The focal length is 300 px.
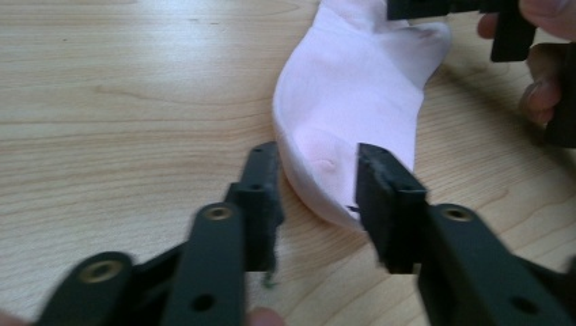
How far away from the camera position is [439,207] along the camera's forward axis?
72 mm

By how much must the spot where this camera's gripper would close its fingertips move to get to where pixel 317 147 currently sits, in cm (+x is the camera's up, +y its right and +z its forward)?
(1.4, 0.3, 1.2)

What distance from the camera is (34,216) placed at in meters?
0.090

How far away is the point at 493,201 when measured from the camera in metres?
0.159

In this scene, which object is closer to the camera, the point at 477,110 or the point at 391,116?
the point at 391,116

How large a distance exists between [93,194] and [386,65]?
172 mm

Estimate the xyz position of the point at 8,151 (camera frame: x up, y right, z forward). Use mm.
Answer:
(4, -92, 96)

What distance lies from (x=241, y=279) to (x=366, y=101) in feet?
0.445

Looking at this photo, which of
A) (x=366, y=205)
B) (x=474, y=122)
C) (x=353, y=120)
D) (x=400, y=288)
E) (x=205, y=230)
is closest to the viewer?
(x=205, y=230)

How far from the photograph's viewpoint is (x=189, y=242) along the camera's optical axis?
0.061 meters

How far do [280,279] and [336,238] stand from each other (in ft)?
0.094

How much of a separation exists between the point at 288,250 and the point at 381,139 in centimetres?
7.7

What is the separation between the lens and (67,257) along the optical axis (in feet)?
0.286

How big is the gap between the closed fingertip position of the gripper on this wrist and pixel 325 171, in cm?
0.8

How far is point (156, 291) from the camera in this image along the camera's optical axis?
0.202 ft

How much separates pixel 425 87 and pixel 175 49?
154 mm

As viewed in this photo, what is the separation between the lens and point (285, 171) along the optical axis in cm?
11.1

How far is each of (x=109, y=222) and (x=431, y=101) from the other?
186 mm

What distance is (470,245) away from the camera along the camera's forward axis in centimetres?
6.0

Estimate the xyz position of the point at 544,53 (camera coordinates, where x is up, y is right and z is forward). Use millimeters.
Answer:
(73, 171, 196)

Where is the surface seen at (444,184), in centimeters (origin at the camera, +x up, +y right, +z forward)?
(-1.1, 8.2, 15.4)

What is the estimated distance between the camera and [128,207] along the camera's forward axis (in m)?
0.100

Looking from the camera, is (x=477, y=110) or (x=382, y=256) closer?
(x=382, y=256)

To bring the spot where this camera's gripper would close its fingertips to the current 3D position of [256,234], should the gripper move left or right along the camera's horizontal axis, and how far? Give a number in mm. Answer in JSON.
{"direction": "left", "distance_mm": 18}

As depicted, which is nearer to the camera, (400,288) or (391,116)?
(400,288)

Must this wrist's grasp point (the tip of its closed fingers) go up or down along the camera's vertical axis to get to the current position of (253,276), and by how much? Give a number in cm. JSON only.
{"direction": "down", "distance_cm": 3.1}

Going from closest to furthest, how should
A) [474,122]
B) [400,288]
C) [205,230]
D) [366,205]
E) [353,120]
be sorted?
1. [205,230]
2. [366,205]
3. [400,288]
4. [353,120]
5. [474,122]
